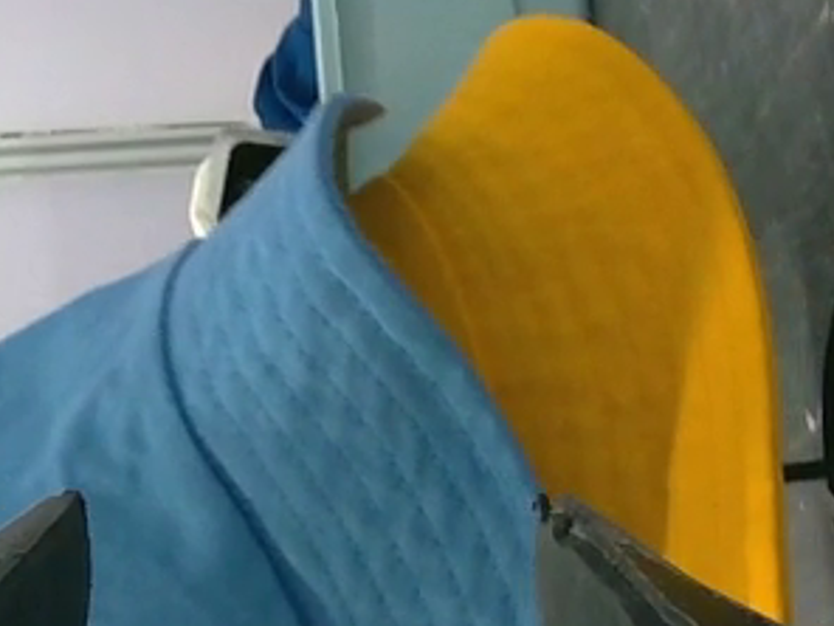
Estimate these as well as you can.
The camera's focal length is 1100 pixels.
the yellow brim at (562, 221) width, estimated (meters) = 0.050
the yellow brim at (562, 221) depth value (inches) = 8.3
